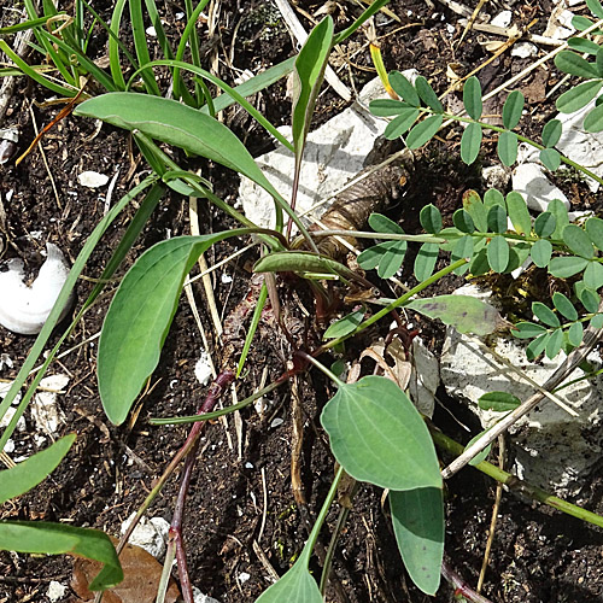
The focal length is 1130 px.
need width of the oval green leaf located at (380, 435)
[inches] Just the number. 1.1
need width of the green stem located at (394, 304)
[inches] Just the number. 0.1
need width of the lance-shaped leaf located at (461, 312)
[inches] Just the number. 0.5
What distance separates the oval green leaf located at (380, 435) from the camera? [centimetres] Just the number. 35.0
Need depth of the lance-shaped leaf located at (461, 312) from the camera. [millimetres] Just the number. 397
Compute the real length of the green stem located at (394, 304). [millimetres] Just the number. 64
